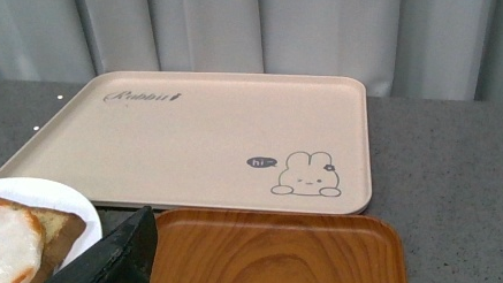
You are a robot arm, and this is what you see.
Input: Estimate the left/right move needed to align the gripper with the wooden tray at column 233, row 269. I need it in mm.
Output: 62 millimetres left
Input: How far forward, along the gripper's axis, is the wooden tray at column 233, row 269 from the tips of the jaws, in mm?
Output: About 183 millimetres
